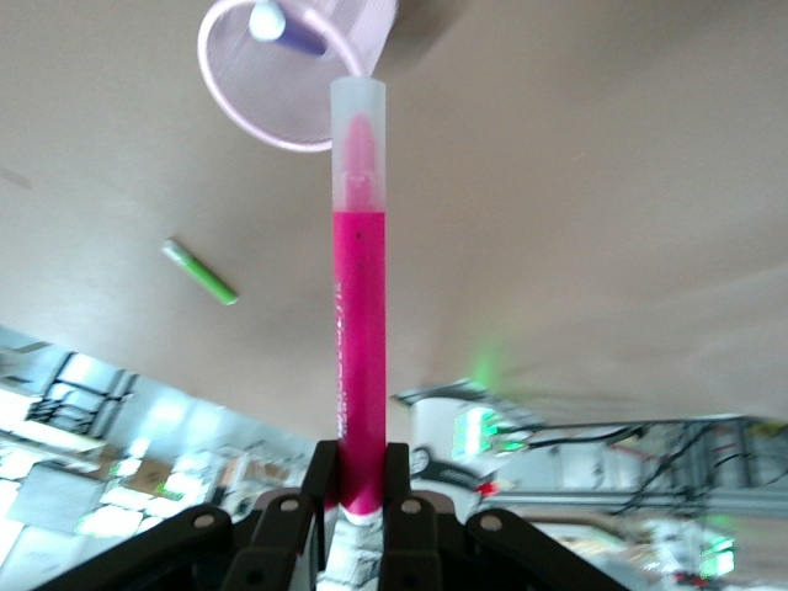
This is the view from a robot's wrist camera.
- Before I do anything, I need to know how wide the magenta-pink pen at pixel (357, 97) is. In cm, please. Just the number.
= 1.4
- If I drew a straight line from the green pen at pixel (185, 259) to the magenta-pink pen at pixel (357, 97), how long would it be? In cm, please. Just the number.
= 54.7
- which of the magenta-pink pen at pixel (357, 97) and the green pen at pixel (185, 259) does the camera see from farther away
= green pen
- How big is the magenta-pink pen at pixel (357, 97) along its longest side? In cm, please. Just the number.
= 12.3
